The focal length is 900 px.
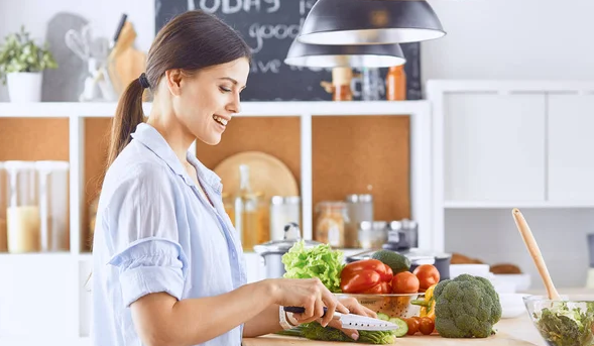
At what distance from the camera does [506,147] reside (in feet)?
14.2

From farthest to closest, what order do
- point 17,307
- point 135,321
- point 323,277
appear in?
point 17,307
point 323,277
point 135,321

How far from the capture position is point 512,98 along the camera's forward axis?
14.1 ft

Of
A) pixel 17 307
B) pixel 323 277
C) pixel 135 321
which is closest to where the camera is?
pixel 135 321

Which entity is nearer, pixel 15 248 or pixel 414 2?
pixel 414 2

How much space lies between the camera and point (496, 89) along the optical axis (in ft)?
14.1

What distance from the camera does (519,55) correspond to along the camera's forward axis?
4.70 metres

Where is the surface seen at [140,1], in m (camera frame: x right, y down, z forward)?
(-0.79, -0.87, 4.56)

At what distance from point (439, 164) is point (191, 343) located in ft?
8.94

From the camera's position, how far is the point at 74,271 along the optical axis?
13.9 ft

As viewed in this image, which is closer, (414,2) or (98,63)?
(414,2)

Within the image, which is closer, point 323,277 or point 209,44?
point 209,44

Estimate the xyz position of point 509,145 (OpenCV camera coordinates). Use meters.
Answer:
(1.02, -0.13, 4.31)

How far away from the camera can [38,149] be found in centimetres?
461

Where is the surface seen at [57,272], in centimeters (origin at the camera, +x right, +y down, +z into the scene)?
(-113, 47, 424)

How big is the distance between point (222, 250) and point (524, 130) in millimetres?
2782

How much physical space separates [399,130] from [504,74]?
624 mm

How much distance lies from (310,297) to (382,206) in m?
2.88

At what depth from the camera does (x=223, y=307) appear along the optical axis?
1.72 m

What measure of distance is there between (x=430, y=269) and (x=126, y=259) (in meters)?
1.01

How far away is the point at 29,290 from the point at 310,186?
1.41 metres

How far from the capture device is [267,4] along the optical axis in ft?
14.8

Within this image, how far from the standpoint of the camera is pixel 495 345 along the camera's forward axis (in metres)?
2.09
